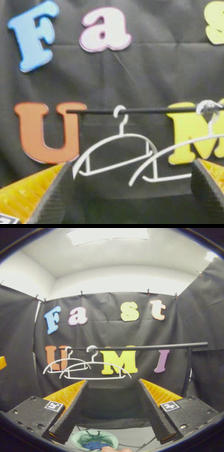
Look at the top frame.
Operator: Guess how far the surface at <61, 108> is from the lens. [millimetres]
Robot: around 940 millimetres
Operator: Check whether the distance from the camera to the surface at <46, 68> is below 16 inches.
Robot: nope
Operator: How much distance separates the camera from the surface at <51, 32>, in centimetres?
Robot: around 94.1 centimetres
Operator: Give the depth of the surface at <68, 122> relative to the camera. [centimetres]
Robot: around 93.3 centimetres
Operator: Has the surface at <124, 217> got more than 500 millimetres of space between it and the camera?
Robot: yep
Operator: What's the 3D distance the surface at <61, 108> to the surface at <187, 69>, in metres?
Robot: around 0.544 metres
